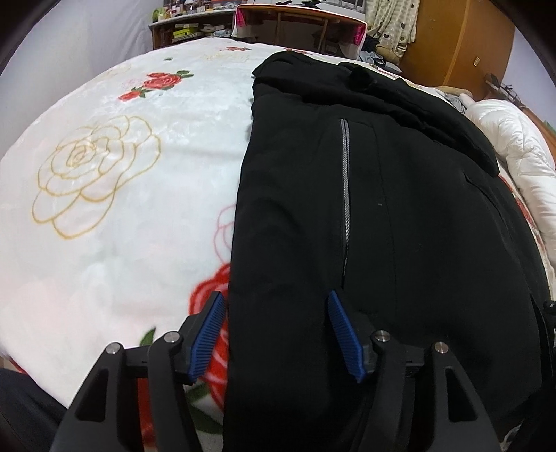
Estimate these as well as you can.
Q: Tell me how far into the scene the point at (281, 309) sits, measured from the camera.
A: Roughly 4.0 inches.
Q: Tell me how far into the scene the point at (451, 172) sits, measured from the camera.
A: Roughly 5.7 inches.
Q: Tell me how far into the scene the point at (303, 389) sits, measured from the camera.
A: Roughly 3.3 inches.
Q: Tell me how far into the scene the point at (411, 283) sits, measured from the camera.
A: Roughly 4.4 inches.
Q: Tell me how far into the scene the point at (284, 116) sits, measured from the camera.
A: Roughly 6.6 inches.
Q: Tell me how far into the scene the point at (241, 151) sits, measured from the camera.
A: Roughly 7.3 inches.
